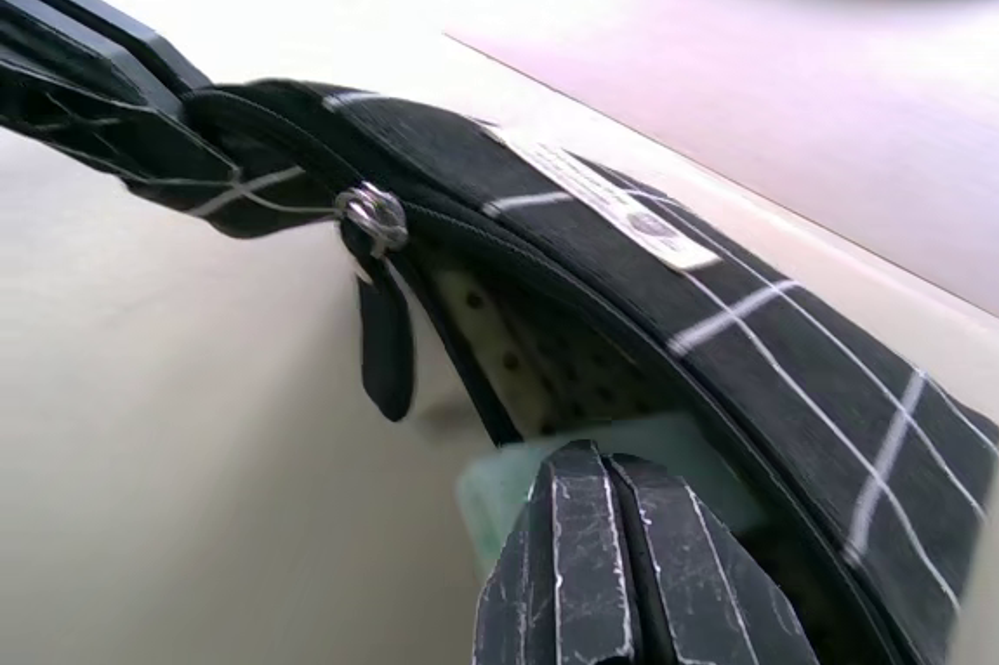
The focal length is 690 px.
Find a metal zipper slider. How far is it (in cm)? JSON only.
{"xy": [372, 209], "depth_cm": 11.4}
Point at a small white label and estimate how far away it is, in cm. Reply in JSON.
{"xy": [608, 200], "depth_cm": 13.5}
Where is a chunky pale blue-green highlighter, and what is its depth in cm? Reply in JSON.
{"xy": [492, 488], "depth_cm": 13.0}
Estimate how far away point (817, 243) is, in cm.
24.2
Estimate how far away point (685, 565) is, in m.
0.067
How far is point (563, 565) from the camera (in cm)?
6.6
